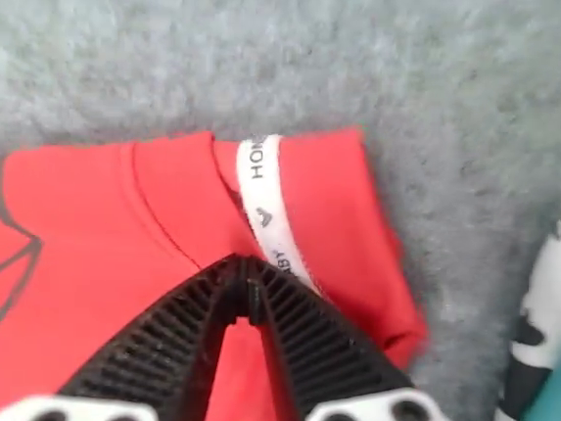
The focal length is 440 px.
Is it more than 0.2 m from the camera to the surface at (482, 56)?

no

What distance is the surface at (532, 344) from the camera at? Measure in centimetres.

Its depth is about 12.8 cm.

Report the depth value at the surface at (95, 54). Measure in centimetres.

Somewhere near 11.9 cm.

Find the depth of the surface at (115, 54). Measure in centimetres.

It's roughly 11.9 cm from the lens.

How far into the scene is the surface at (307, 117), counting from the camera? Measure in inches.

It's roughly 4.8 in from the lens.

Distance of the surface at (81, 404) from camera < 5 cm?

no

